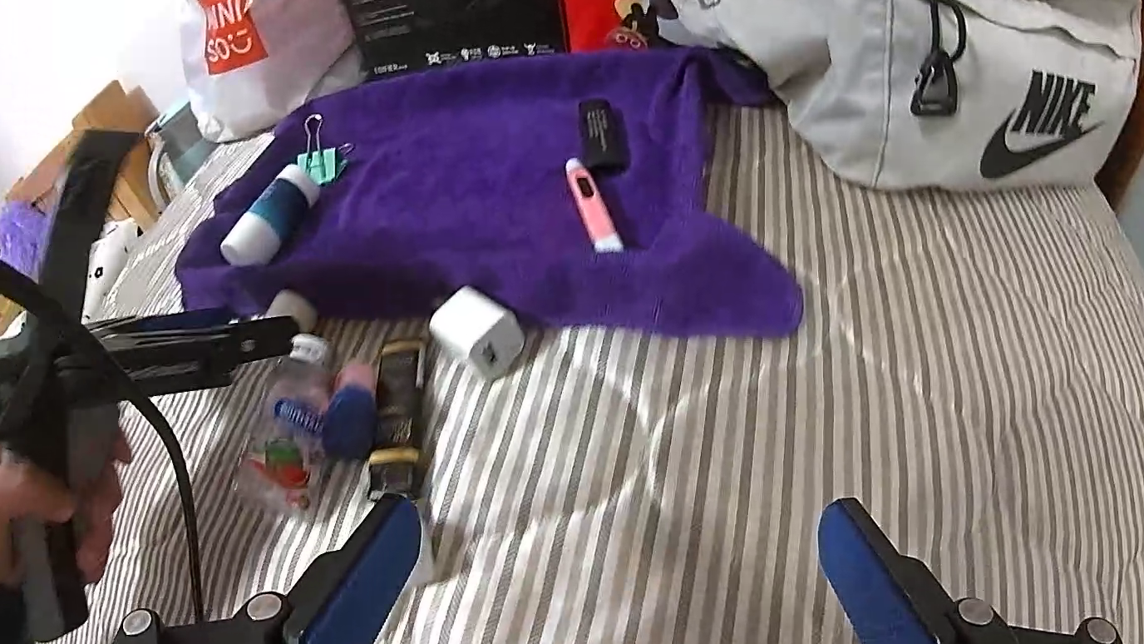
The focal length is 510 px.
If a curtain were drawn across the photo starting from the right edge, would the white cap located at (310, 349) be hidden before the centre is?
no
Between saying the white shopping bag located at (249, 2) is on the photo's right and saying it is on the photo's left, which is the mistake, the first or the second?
the first
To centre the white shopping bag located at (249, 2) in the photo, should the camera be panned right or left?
left
